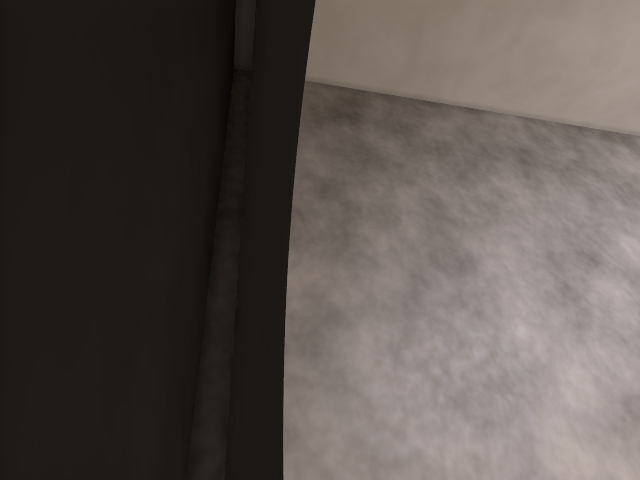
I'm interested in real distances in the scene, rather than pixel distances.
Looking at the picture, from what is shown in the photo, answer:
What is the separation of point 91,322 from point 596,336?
1.913 meters

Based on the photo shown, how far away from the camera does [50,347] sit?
0.197 metres

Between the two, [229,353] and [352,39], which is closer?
[229,353]

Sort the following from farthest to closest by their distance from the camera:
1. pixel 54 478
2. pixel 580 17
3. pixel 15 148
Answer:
pixel 580 17
pixel 54 478
pixel 15 148

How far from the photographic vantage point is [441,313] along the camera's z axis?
1445 millimetres

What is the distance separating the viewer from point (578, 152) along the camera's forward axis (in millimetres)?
2414

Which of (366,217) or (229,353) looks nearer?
(229,353)

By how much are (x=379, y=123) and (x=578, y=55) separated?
1300mm

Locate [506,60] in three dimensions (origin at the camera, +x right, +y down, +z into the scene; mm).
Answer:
(1130, -1087, 2172)

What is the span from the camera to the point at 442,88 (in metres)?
2.298

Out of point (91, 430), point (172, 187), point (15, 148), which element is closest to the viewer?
point (15, 148)

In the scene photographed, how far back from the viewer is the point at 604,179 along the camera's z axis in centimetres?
229.1

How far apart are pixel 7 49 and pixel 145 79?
21.3cm

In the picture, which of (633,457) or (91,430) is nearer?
(91,430)

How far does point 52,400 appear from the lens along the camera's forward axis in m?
0.203

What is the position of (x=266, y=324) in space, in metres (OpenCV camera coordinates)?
(-0.005, 0.007, 0.031)

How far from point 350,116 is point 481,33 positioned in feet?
2.840

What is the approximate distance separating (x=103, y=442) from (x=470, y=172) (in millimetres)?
2085

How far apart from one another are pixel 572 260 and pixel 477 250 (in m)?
0.534

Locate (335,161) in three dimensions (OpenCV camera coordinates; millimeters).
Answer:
(79, -400, 1827)

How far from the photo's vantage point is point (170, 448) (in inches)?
25.69

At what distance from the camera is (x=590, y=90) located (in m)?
2.390

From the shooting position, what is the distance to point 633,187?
2.313m
